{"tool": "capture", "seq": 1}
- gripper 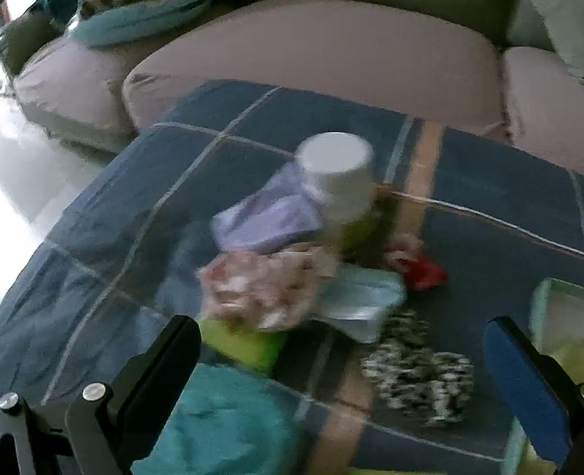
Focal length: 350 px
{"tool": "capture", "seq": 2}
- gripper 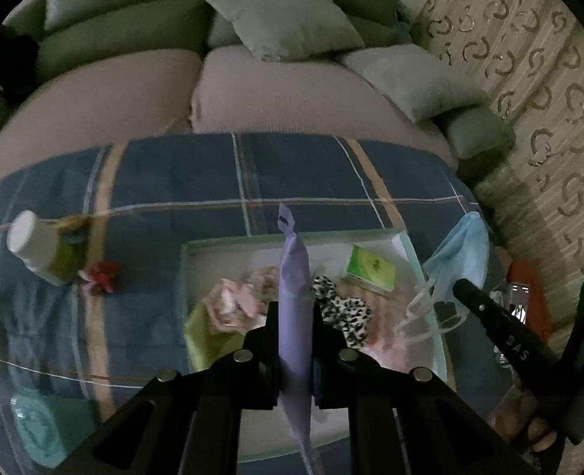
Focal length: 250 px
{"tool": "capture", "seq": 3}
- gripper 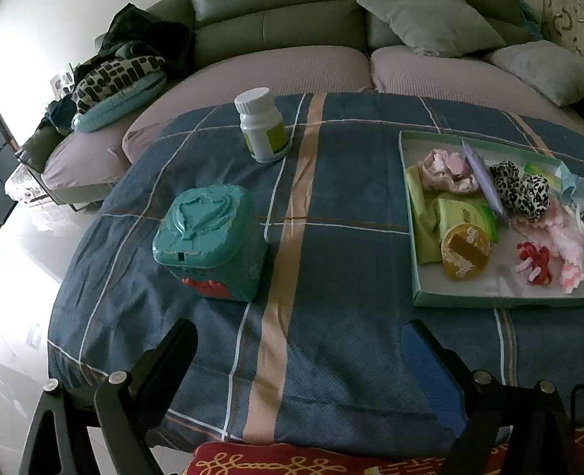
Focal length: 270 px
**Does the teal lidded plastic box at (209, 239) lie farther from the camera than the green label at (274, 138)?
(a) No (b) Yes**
a

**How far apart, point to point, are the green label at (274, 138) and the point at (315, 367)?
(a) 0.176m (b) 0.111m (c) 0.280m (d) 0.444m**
c

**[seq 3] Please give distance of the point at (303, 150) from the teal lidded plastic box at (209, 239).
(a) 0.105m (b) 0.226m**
b

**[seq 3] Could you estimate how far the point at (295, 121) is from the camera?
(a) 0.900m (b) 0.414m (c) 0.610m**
b

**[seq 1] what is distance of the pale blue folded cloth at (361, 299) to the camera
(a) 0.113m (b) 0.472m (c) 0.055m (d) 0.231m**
d

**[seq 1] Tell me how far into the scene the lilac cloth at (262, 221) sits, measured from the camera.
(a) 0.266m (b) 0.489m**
a

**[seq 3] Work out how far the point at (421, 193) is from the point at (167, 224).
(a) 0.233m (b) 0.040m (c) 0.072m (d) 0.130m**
a

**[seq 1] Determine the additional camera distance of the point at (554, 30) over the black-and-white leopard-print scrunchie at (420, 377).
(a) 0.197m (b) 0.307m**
b

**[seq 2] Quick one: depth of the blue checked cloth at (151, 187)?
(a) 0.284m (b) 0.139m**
a

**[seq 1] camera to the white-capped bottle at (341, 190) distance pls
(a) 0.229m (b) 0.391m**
a

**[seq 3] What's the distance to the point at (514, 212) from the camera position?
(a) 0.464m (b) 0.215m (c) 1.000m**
b

